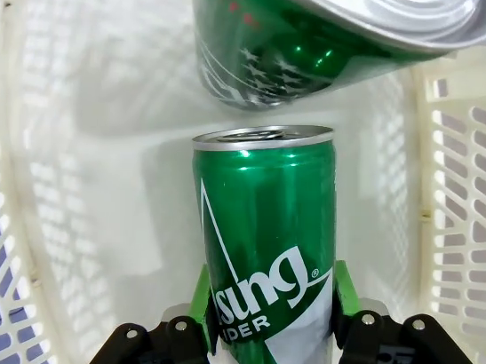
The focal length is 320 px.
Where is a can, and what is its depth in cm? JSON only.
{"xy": [265, 178], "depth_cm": 9.4}
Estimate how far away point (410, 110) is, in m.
0.17
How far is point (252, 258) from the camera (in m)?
0.10
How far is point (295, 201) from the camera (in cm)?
9.8
